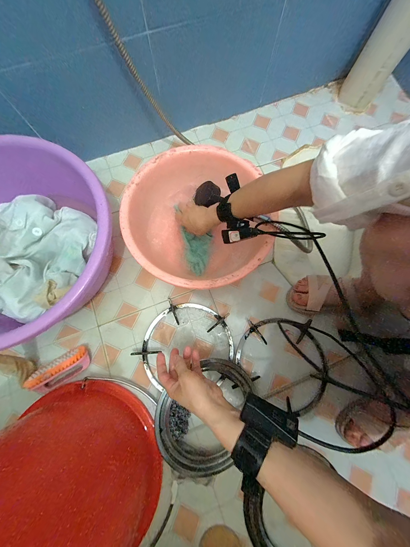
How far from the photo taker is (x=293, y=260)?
0.58m

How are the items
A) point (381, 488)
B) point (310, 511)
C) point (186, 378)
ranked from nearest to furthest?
point (310, 511) < point (186, 378) < point (381, 488)

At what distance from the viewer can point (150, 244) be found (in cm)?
52.1

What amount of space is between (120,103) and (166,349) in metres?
0.67

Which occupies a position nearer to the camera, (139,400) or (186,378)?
(186,378)

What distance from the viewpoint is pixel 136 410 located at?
0.46m

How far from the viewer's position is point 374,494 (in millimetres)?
429

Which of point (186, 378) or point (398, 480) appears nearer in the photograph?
point (186, 378)

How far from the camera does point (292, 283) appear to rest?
1.856 feet

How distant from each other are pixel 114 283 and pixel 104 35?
0.54 m

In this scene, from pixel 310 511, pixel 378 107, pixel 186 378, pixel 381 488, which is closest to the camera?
pixel 310 511

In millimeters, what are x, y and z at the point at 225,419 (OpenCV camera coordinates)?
(28, 200, 276)

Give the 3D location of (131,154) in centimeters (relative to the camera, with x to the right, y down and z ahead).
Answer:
(-23.7, -38.3, 64.6)

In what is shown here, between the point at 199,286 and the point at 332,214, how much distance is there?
0.26m

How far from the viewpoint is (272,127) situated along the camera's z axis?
2.257ft

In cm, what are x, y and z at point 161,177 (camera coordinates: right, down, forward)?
(-11.2, -24.9, 51.7)

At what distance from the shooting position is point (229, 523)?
41.5cm

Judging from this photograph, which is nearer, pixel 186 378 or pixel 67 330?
pixel 186 378

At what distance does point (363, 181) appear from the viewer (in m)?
0.20

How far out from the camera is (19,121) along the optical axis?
1.589ft

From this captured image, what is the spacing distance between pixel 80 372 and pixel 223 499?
42.2 centimetres

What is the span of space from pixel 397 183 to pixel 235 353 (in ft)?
1.44

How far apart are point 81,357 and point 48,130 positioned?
1.923 ft
